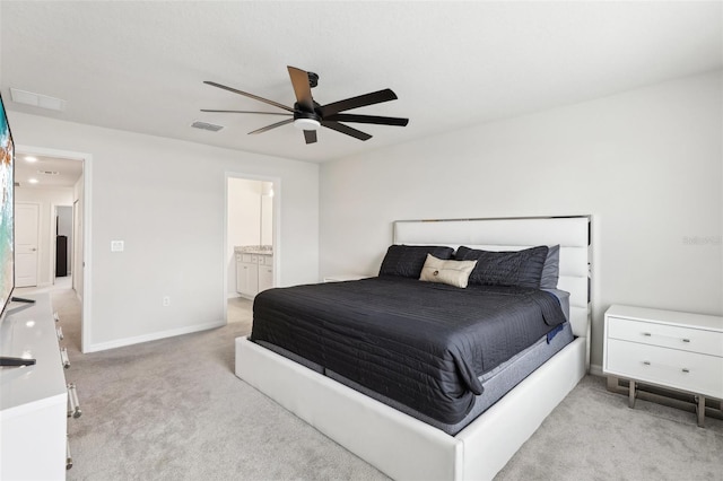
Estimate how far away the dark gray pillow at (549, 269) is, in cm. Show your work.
Endpoints: (553, 245), (548, 289)
Real size ~ 39.0 cm
Size in pixels = sqrt((553 - 548)**2 + (289 - 245)**2) = 44 px
Focal length ~ 350 px
Distance = focal length * real size / size in pixels = 350 * 39.0 / 44 = 310.2 cm
